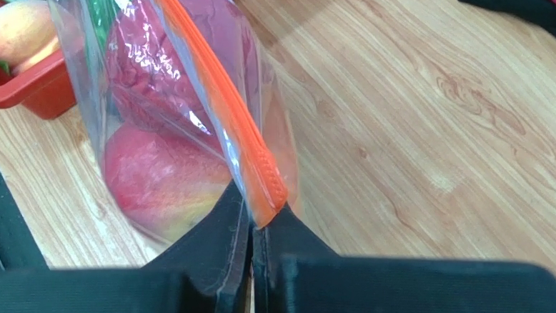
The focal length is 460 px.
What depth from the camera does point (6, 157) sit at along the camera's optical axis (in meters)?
0.396

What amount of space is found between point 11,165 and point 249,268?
37.7 centimetres

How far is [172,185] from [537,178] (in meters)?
0.324

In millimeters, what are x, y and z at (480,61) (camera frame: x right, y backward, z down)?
(179, -414, -84)

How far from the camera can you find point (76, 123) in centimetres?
40.6

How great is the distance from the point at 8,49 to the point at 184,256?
13.71 inches

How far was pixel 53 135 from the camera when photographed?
403 mm

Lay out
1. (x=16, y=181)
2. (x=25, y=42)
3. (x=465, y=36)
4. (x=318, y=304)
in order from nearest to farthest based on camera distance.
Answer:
(x=318, y=304) < (x=25, y=42) < (x=16, y=181) < (x=465, y=36)

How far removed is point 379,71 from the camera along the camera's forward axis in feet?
1.358

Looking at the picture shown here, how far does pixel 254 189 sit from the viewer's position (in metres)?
0.116

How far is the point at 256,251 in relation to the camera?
90 millimetres

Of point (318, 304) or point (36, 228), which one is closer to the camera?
point (318, 304)

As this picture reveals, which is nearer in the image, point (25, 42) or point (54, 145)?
point (25, 42)

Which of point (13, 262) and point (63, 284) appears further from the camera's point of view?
point (13, 262)

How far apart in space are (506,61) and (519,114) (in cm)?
5.2

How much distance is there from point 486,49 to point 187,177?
1.154 ft

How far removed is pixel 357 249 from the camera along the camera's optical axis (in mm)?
362

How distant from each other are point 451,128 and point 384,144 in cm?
5.8

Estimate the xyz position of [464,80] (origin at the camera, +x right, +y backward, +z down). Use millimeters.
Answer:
(162, -408, -67)

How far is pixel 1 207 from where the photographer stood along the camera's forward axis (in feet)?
1.264

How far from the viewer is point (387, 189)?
37.8 cm

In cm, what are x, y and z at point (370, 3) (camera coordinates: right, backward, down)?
(8.8, -43.9, -14.6)

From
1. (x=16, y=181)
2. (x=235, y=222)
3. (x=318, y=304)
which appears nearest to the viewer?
(x=318, y=304)
